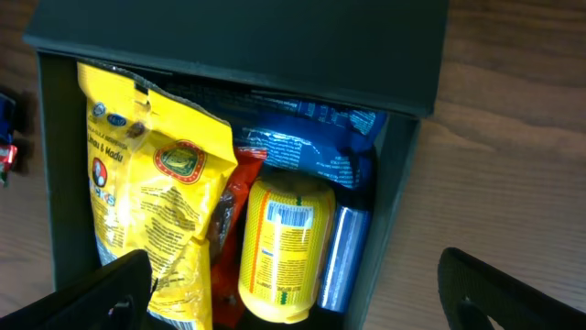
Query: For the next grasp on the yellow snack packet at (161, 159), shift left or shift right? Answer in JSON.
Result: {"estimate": "left"}
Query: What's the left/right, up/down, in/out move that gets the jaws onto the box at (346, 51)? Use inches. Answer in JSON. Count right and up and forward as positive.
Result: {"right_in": 1.0, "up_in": 2.4, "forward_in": 2.8}
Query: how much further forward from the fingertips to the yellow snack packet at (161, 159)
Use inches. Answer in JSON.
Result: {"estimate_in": 2.8}
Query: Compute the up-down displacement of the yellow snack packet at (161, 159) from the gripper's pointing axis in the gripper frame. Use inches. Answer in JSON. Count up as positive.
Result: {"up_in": 0.3}
